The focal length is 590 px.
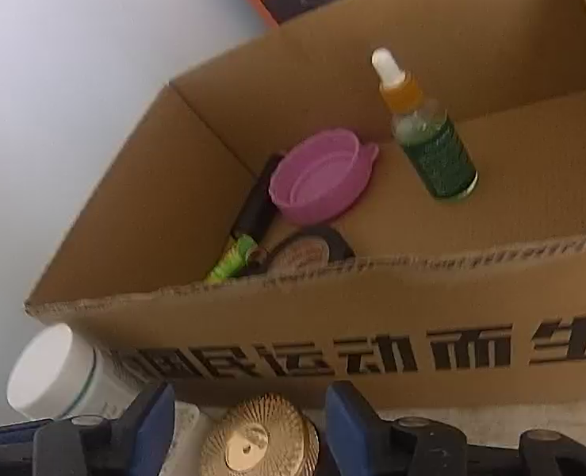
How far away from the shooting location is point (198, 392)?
323 mm

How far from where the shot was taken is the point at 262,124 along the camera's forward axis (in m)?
0.439

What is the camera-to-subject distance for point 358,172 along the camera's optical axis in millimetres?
383

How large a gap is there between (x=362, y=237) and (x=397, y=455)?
0.275m

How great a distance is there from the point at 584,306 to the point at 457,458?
10.5cm

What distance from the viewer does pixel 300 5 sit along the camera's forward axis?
1.389 m

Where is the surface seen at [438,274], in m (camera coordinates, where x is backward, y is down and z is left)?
(-0.174, 0.010, -0.044)

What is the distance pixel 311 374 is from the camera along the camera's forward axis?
0.857 ft

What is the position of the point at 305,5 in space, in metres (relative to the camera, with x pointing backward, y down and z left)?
(-1.385, -0.570, -0.038)

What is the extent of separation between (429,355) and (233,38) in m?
1.385

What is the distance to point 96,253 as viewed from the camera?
35.5 centimetres

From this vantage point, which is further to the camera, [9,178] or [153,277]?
[9,178]

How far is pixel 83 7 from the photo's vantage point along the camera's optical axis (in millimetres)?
1123

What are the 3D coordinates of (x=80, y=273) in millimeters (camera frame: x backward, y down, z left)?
(-342, 21, 128)

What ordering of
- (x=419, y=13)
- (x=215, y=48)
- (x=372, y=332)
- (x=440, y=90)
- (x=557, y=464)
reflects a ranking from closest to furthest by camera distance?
(x=557, y=464)
(x=372, y=332)
(x=419, y=13)
(x=440, y=90)
(x=215, y=48)

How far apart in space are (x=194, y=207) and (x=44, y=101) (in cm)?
75.4

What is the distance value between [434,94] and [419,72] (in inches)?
0.72

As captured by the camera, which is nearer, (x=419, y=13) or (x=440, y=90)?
(x=419, y=13)

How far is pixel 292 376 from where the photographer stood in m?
0.267

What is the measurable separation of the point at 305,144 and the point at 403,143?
12.2 centimetres

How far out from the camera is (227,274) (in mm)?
402

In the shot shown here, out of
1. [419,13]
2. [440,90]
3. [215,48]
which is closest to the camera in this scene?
[419,13]

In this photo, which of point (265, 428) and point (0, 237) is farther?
point (0, 237)
